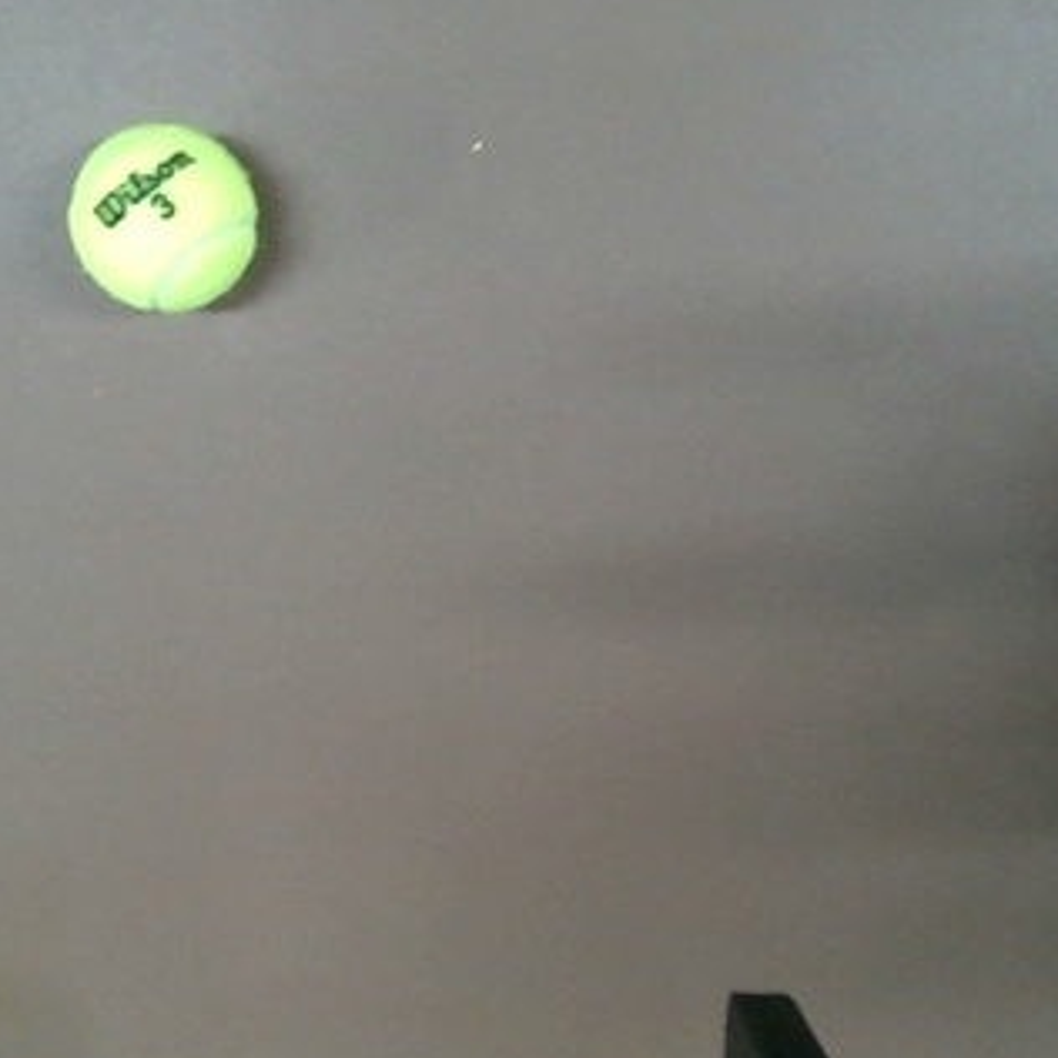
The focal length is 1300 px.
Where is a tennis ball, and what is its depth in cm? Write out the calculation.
Location: (165, 205)
Endpoints: (68, 217), (256, 217)
Size in the image = 256 - 68 = 188 px
Real size ≈ 6.8 cm
Depth = focal length * real size / size in the image = 1300 * 6.8 / 188 = 47.0 cm
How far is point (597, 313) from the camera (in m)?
0.53
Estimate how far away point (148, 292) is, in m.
0.48
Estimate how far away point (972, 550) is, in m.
0.56
